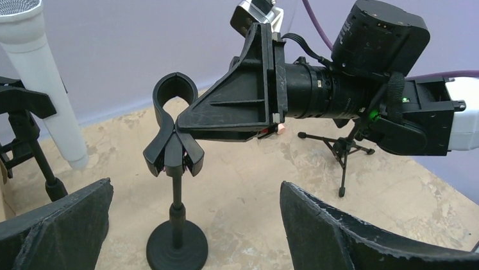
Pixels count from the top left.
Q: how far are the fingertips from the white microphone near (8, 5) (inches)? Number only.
8.1

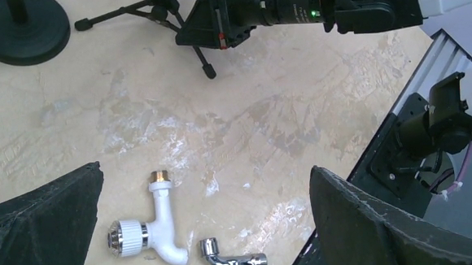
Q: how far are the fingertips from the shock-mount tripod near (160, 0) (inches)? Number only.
14.7

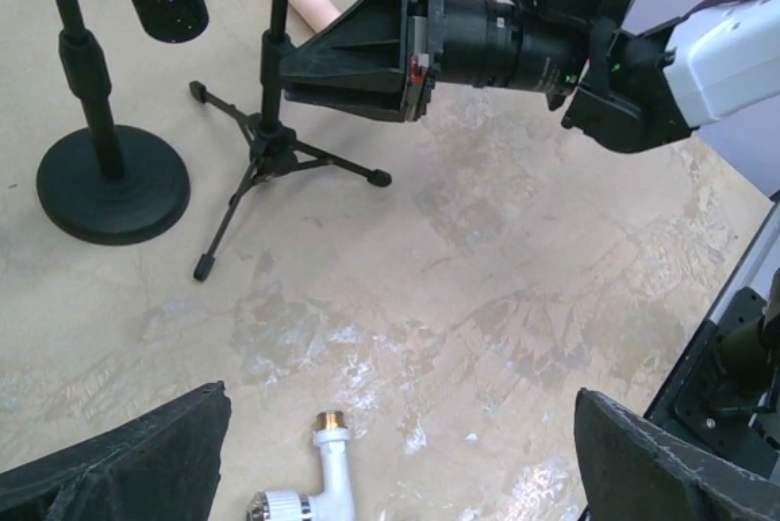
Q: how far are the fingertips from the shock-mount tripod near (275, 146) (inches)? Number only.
14.5

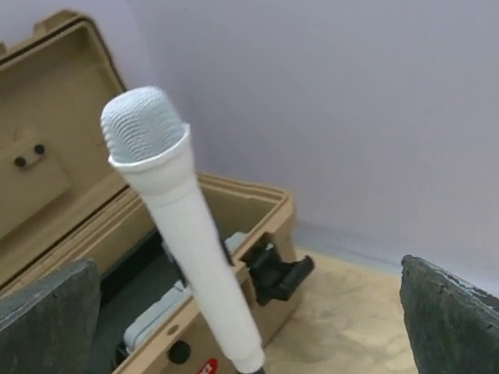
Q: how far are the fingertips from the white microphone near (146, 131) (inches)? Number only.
6.2

